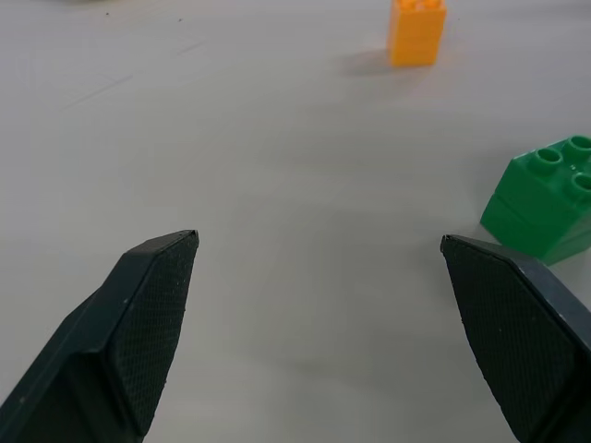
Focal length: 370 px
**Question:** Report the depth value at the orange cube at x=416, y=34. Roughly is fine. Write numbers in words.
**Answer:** ten inches

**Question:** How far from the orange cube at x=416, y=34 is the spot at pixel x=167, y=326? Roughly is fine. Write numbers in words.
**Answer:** ten inches

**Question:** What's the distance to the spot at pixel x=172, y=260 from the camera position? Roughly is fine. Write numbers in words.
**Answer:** three inches

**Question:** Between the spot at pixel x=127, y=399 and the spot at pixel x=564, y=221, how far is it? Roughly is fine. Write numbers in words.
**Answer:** six inches

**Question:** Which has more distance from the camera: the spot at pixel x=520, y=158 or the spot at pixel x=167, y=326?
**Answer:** the spot at pixel x=520, y=158

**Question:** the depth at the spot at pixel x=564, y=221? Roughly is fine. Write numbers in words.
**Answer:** five inches

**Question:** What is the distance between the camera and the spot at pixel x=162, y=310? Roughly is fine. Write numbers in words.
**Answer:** three inches

